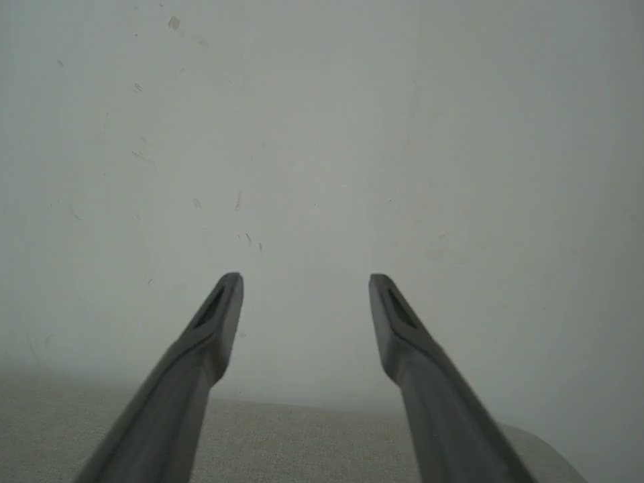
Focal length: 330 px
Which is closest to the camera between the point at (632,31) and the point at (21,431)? The point at (21,431).
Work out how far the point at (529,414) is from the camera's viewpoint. 56.4 cm.
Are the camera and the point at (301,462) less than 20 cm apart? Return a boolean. False
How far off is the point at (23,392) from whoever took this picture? 41.1 cm.
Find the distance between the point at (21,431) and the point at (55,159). 37.3 cm.
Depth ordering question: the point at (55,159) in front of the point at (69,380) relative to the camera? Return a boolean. True
